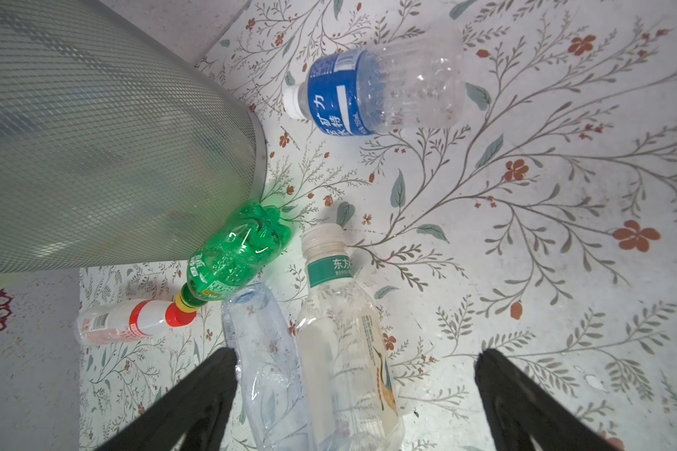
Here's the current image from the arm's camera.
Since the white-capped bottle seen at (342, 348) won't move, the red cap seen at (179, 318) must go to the right in the image to meet it.
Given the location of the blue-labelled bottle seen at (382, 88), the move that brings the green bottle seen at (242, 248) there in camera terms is 13 cm to the right, 12 cm up and 6 cm back.
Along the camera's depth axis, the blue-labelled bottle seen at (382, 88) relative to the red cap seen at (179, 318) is closer.
